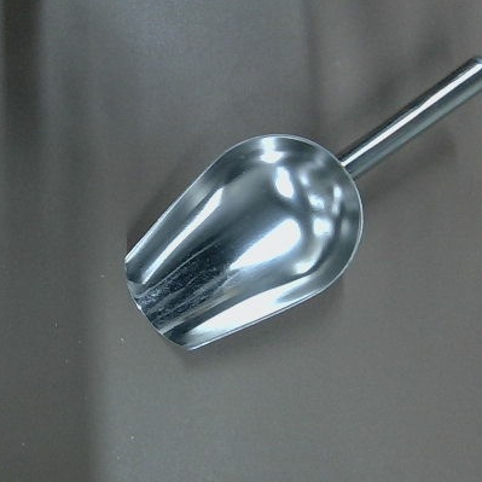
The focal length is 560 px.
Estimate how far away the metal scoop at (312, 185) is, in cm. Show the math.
Actual span: about 7.9 cm
Opposite edges: (288, 135), (350, 260)
Span in pixels = sqrt((350 - 288)^2 + (260 - 135)^2) = 140 px
Depth = focal length * actual span / span in pixels = 560 * 7.9 / 140 = 31.6 cm
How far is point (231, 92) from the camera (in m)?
0.356
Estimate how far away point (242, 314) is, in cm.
33.9
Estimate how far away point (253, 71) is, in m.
0.356
